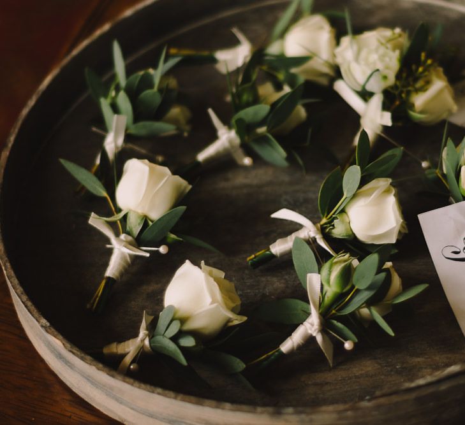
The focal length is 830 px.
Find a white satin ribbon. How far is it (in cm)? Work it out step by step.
Position in the image: (310, 323)
Opposite edges: (316, 273), (330, 365)
Apparent size = √((330 − 316)² + (365 − 273)²) = 93 px
Physical size ≈ 5.3 cm
Distance = focal length × physical size / apparent size = 830 × 5.3 / 93 = 47.3 cm
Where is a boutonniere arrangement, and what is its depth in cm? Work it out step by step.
Position in the image: (335, 300)
Opposite edges: (250, 364), (396, 272)
Apparent size = √((396 − 250)² + (364 − 272)²) = 173 px
Physical size ≈ 9.8 cm
Distance = focal length × physical size / apparent size = 830 × 9.8 / 173 = 47.0 cm
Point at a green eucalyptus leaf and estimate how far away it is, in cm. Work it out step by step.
Position in the image: (283, 311)
Opposite edges: (252, 313), (309, 310)
Apparent size = √((309 − 252)² + (313 − 310)²) = 57 px
Physical size ≈ 3.3 cm
Distance = focal length × physical size / apparent size = 830 × 3.3 / 57 = 48.1 cm
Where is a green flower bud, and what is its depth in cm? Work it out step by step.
Position in the image: (337, 273)
Opposite edges: (330, 292), (346, 253)
Apparent size = √((346 − 330)² + (292 − 253)²) = 42 px
Physical size ≈ 2.3 cm
Distance = focal length × physical size / apparent size = 830 × 2.3 / 42 = 45.5 cm
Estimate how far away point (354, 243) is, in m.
0.514
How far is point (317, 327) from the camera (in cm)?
47.3
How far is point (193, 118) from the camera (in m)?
0.620
